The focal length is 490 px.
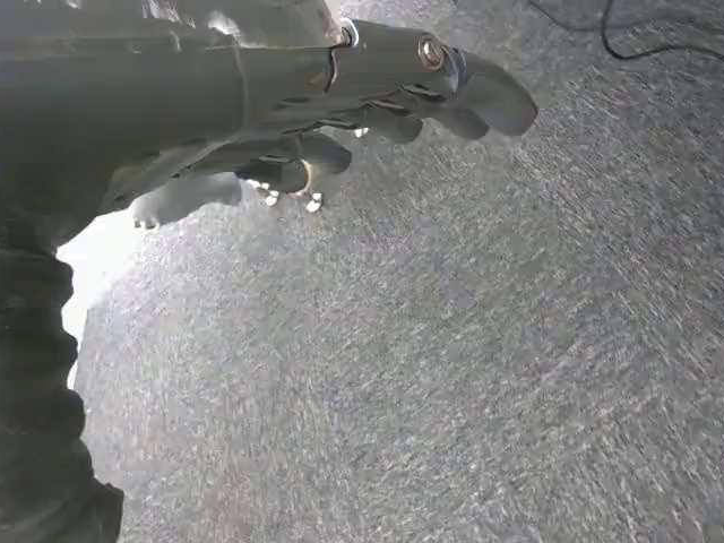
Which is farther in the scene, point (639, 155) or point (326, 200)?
point (326, 200)

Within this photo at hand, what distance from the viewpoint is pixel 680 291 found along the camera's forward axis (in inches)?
20.49

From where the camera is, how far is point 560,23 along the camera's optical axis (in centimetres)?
81.2

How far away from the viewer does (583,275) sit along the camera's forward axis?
0.613 meters

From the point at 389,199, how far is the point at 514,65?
1.103 ft

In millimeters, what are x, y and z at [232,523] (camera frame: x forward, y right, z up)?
(939, -243, -477)

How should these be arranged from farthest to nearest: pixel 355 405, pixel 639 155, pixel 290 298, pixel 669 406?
pixel 290 298
pixel 355 405
pixel 639 155
pixel 669 406

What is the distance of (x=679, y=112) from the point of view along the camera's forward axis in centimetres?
60.1

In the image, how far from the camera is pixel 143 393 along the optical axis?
54.95 inches

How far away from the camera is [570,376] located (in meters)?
0.577

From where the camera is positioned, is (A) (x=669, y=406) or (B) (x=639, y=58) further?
(B) (x=639, y=58)

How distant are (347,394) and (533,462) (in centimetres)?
35.6

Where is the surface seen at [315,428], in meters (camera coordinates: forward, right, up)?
(0.873, -0.081, -0.279)

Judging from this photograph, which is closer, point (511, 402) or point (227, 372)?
point (511, 402)

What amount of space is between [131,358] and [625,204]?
1.432 meters

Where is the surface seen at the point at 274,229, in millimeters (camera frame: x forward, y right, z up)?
(1224, -212, 104)

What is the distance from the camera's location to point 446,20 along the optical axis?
1.046 m

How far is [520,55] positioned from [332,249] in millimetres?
520

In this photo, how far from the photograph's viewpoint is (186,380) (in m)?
1.257

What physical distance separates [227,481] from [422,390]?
50.2 centimetres

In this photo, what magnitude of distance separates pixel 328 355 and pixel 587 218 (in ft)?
1.691

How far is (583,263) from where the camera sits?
61.9cm

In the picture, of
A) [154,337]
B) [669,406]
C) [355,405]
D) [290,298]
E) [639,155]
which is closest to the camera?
[669,406]
